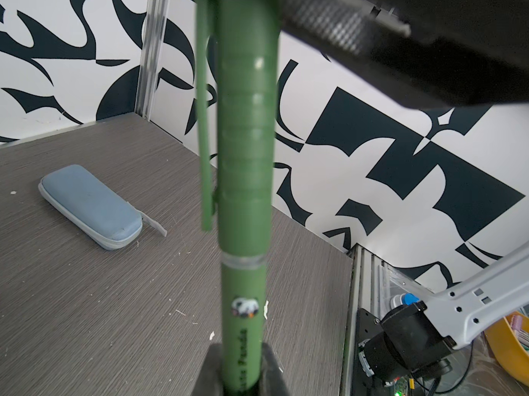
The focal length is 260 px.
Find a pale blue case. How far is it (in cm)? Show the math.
Location: (76, 193)
Edges: (48, 174), (134, 238)
Size in the image = √((134 − 48)² + (238 − 174)²) = 107 px
True size ≈ 17.6 cm
Depth = focal length × true size ÷ size in the image = 260 × 17.6 ÷ 107 = 42.8 cm
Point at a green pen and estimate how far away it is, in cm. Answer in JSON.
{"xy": [239, 88], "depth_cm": 4.8}
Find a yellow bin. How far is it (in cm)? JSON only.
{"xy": [519, 364], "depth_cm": 54.2}
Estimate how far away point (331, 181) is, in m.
0.655
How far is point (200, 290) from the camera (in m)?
0.423
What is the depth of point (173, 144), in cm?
70.0
